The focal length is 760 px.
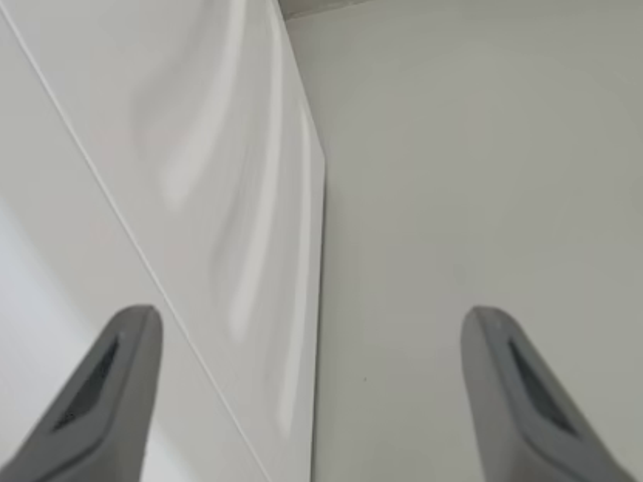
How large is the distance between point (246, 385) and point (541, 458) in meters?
0.334

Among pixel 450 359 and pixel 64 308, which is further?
pixel 450 359

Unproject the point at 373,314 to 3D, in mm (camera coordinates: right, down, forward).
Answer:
(40, 57, 593)

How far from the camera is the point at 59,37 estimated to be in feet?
0.810

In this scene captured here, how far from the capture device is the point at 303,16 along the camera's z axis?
0.951 m

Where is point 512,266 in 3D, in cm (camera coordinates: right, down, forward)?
(14.7, 2.0, 59.5)

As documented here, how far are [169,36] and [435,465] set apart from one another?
315 mm

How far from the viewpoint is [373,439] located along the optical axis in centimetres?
51.8

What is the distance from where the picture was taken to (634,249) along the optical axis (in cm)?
57.6

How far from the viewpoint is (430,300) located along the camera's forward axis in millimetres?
589

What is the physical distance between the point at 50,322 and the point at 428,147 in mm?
526

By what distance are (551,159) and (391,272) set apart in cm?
17.9

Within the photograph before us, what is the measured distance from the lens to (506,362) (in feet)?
0.286

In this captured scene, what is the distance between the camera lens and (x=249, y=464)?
389mm

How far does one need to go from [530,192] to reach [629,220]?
0.271 feet

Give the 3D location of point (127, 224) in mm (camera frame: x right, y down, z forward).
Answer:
(-73, -6, 283)

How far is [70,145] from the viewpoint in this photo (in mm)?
248

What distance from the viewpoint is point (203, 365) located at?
340 mm

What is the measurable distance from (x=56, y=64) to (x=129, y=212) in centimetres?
6.5
